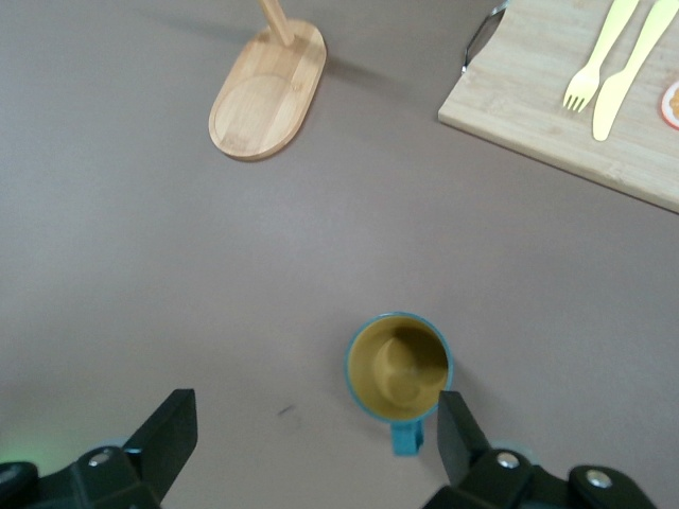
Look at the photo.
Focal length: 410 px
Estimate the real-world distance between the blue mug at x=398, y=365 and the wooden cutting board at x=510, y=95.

Going straight from the blue mug at x=398, y=365 to the wooden cutting board at x=510, y=95 covers 0.310 metres.

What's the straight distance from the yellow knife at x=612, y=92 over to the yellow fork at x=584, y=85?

The distance from the yellow knife at x=612, y=92 to the yellow fork at x=584, y=85 is 0.027 metres.

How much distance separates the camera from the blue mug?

The photo places the blue mug at a depth of 0.398 metres.

